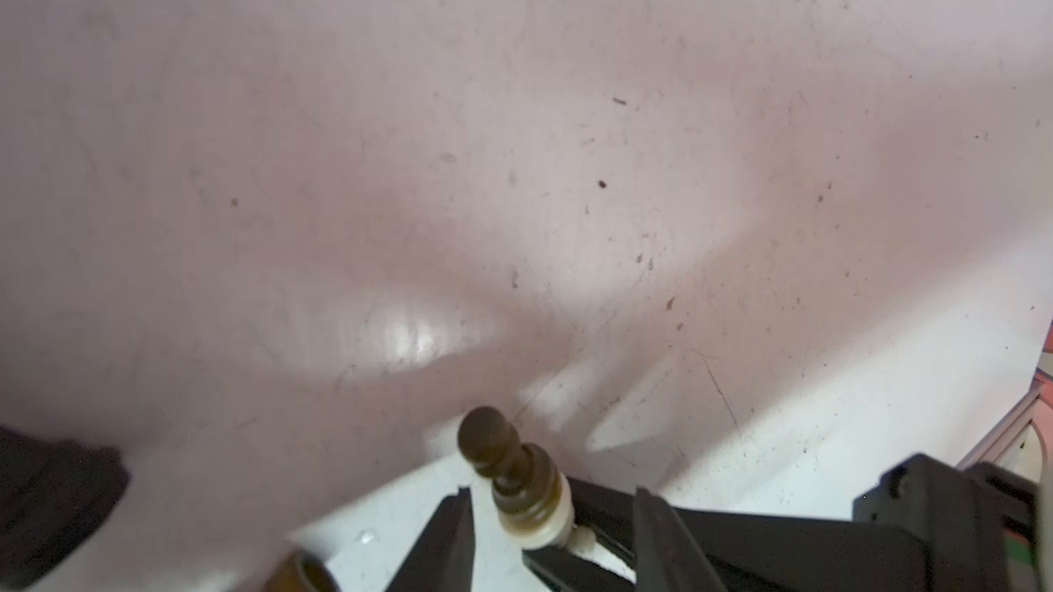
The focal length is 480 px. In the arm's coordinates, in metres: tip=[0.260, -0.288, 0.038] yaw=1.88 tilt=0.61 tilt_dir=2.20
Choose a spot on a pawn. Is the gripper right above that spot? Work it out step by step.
Pawn: at (500, 455)
Going straight down, the gripper lands at: (514, 478)
Offset right in the image ≈ -0.002 m
Offset up in the image ≈ 0.006 m
Image right, in the arm's axes = (cos(yaw), sin(yaw)) = (cos(1.88), sin(1.88)) = (-0.304, 0.953)
Image up, in the arm's axes = (-sin(yaw), cos(yaw)) = (-0.953, -0.304)
Move = offset right · image right + offset up · image up = -0.002 · (-0.304, 0.953) + 0.006 · (-0.953, -0.304) = (-0.005, -0.004) m
New position = tip + move = (0.260, -0.288) + (-0.005, -0.004) = (0.255, -0.292) m
Length of the move = √((-0.005)² + (-0.004)²) = 0.006 m
Lined up (within 0.02 m)? 0.006 < 0.02, so yes
